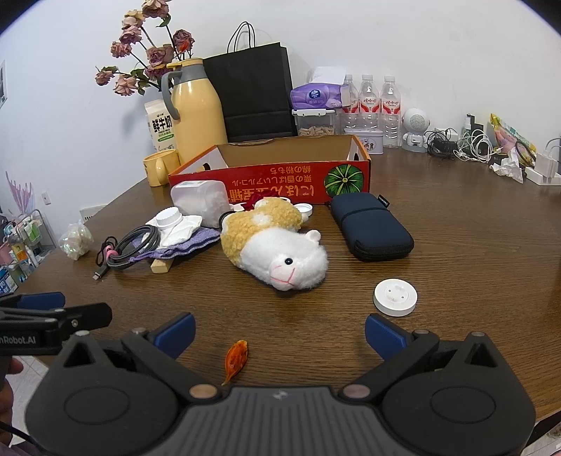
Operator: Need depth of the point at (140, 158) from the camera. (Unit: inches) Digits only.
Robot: 35.8
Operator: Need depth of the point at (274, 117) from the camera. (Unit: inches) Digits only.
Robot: 25.4
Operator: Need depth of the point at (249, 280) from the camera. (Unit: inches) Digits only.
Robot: 10.6
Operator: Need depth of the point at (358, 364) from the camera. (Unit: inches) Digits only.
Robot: 6.9
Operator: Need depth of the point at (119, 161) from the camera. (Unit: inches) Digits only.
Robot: 36.7
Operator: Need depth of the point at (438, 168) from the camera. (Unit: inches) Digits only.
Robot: 20.5
